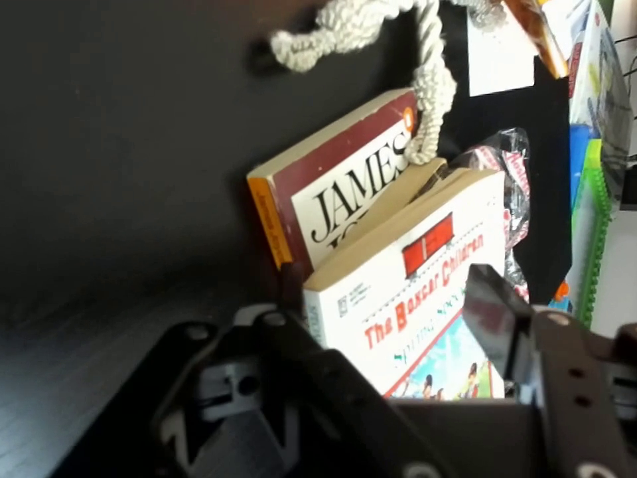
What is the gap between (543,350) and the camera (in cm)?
10.5

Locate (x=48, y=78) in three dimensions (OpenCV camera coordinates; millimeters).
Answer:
(-71, -42, 125)

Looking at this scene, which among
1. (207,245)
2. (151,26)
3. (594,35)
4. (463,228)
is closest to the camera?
(151,26)

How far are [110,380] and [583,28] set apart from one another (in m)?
0.894

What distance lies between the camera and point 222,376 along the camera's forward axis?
0.112 metres

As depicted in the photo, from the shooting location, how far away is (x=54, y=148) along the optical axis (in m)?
0.128

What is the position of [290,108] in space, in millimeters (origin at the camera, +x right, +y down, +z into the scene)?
(-12, -53, 197)

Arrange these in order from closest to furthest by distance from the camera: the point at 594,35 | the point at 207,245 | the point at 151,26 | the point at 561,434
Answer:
the point at 561,434 → the point at 151,26 → the point at 207,245 → the point at 594,35

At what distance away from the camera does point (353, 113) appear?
0.222 meters

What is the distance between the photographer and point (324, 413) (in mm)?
85

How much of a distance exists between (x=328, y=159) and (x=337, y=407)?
5.02 inches

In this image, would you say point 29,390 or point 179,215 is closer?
point 29,390

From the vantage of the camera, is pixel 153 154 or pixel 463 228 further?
pixel 463 228

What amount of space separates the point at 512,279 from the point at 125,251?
10.88 inches

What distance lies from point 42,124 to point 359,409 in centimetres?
10.8

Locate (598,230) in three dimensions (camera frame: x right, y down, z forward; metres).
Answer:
(0.480, -0.015, 0.862)

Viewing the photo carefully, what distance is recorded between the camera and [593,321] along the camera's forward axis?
0.926 metres

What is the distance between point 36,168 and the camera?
0.125 m

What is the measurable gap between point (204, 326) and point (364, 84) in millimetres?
159

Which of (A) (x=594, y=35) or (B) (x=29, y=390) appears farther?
(A) (x=594, y=35)

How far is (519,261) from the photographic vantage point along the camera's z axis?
42.8 centimetres

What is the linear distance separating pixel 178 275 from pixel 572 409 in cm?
11.9

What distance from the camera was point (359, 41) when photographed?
0.210 meters
